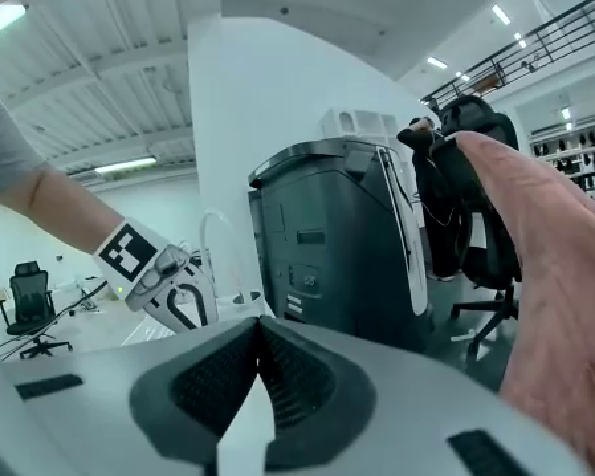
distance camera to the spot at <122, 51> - 912 mm
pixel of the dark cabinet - <337, 240>
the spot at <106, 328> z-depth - 1814 mm
